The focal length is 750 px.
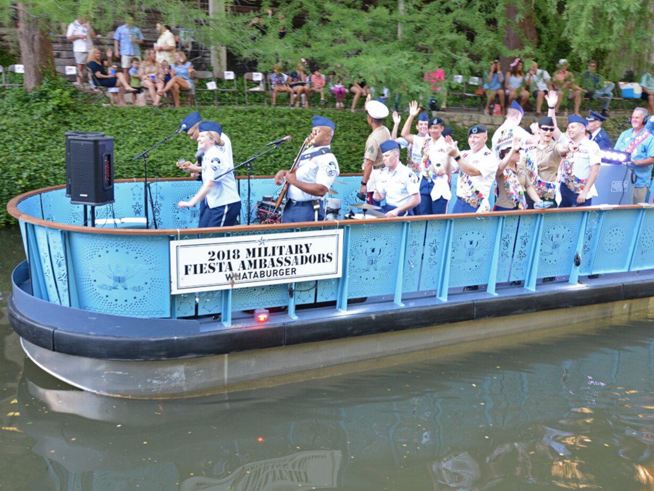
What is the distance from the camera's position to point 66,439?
560cm

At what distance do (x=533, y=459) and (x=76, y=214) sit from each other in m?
4.93

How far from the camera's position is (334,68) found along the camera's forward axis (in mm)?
13707

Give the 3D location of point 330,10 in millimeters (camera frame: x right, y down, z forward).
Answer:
(70, -4640, 14708)

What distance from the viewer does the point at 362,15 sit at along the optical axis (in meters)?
14.3

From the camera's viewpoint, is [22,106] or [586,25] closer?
[586,25]

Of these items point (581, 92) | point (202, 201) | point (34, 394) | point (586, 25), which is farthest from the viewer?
point (581, 92)

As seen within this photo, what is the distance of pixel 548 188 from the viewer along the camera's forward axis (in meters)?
7.97

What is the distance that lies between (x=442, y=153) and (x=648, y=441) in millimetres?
3743

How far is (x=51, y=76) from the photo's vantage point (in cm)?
1424

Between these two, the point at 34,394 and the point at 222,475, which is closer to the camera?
the point at 222,475

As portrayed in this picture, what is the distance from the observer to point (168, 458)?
5408mm

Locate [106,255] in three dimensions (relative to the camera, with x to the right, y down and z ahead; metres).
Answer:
(-1.70, 0.07, 5.83)

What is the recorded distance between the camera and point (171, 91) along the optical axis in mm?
15786

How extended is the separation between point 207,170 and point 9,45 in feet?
43.5

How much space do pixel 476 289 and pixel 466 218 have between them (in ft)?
2.95

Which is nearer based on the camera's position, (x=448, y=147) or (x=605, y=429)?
(x=605, y=429)

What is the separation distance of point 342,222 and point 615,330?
3689 millimetres

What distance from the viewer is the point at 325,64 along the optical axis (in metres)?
14.2

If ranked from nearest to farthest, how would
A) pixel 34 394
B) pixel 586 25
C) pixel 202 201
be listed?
pixel 34 394
pixel 202 201
pixel 586 25

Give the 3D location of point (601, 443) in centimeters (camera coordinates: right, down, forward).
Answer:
(214, 154, 576)

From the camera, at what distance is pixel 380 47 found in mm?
13531

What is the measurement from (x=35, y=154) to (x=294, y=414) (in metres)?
8.41
